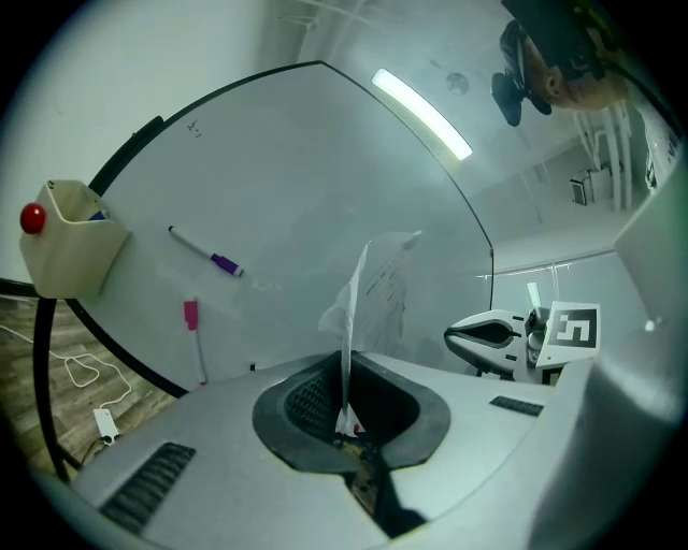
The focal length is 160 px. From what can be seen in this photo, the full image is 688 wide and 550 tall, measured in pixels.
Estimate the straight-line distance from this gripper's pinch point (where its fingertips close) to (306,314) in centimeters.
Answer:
14.1

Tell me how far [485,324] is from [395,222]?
0.871 ft

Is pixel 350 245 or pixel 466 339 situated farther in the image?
pixel 350 245

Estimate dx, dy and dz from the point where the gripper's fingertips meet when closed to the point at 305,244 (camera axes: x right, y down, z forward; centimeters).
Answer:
(-6.9, -9.9, 13.7)

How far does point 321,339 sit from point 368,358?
0.16 meters

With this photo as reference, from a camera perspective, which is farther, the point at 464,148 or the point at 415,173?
the point at 464,148

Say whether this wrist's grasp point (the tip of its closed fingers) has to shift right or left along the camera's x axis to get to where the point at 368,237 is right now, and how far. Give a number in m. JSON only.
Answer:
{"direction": "right", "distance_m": 0.037}

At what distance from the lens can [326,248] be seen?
26.2 centimetres

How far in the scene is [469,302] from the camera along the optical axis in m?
0.51

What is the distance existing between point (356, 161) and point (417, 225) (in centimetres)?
21.8

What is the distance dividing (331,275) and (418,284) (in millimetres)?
222

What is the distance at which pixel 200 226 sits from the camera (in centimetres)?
17.7

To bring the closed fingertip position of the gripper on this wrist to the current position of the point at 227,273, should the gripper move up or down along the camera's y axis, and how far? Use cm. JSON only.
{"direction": "up", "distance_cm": 5.4}

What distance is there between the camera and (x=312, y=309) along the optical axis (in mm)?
239

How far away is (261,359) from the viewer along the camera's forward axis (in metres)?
0.20

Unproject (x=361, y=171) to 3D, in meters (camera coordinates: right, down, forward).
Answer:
(0.037, -0.227, 0.323)

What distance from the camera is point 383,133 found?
1.285ft

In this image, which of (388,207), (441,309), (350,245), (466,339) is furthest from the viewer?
(441,309)

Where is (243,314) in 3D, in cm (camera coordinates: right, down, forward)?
(-13.6, 5.5, 19.5)

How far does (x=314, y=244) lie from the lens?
0.25m

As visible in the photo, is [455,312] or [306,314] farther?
[455,312]

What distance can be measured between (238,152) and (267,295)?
24.5 cm

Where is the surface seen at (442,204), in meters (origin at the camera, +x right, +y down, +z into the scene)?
(0.339, -0.241, 0.490)

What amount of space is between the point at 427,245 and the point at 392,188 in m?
0.17

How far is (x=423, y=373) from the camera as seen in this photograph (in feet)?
0.22

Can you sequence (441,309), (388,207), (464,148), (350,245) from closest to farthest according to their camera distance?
(350,245), (388,207), (441,309), (464,148)

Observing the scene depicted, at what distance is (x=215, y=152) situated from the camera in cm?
18.6
